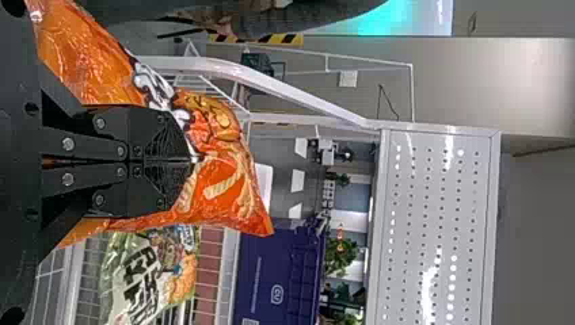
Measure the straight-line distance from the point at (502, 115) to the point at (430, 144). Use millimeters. It's about 1884 mm.
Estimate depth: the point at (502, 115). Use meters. I'd estimate 1.940 m.
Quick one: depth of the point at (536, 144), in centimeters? Roughly 208.4 cm.
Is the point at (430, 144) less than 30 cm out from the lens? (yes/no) no
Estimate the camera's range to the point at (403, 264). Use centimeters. Looks like 49.2 cm.
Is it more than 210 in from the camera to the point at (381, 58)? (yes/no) no
